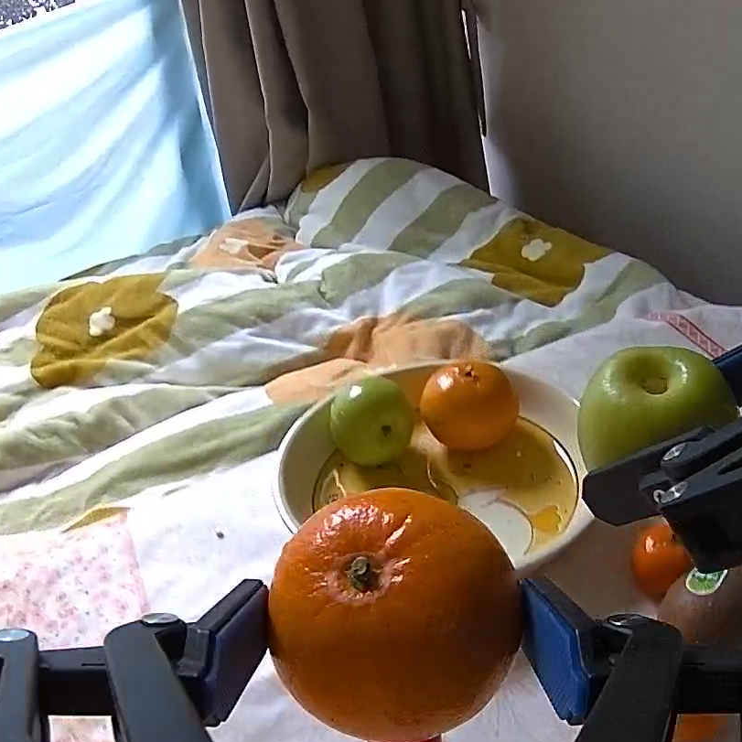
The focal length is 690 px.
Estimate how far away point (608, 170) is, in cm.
120.1
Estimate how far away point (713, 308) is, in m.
0.541
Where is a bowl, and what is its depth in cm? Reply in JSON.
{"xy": [524, 486], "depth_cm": 40.8}
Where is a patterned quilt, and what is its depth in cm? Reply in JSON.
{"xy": [5, 448], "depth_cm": 78.9}
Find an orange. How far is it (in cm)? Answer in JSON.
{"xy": [392, 596], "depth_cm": 12.6}
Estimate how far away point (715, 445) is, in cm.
13.4
